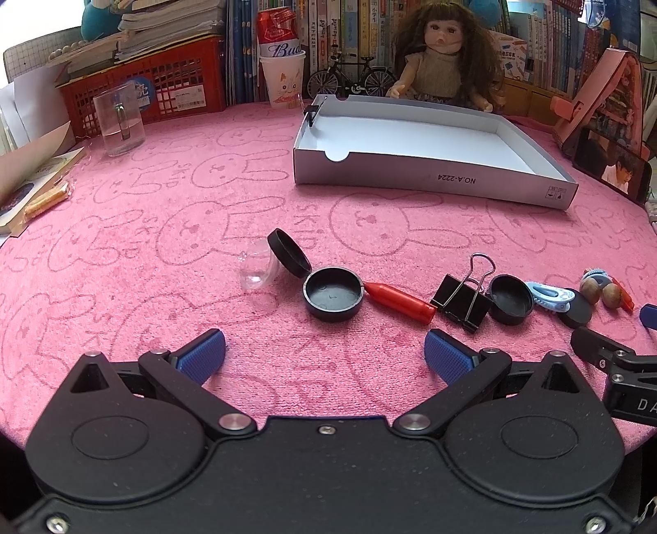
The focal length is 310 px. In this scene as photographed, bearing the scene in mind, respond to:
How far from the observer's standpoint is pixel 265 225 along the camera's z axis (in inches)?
8.98

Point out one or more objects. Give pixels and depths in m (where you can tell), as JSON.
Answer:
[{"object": "binder clip", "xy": [464, 302], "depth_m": 0.161}, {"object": "red crayon", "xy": [400, 302], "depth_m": 0.163}, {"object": "red crate", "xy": [144, 88], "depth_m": 0.444}, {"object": "paper cup", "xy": [281, 62], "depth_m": 0.406}, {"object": "glass cup", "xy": [119, 123]}, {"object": "black cap", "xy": [334, 292], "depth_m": 0.173}]

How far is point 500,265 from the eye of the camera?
198 millimetres

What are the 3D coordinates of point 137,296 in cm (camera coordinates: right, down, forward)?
(-12.6, 2.5, 17.5)

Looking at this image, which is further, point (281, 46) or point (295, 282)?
point (281, 46)

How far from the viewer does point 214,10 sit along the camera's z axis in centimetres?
35.9

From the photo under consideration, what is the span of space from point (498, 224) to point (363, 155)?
13.1 centimetres

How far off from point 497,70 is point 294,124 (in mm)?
357

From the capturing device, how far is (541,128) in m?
0.49

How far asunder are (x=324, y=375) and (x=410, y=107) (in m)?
0.41

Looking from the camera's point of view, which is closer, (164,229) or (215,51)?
(164,229)

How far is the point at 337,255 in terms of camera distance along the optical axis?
20.5 cm

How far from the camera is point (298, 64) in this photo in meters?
0.42

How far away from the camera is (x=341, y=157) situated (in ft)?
0.83

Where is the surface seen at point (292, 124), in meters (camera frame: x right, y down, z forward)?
(-0.049, -0.191, 0.405)

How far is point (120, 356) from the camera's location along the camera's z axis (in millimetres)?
141

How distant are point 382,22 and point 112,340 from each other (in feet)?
2.03

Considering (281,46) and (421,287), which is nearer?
(421,287)
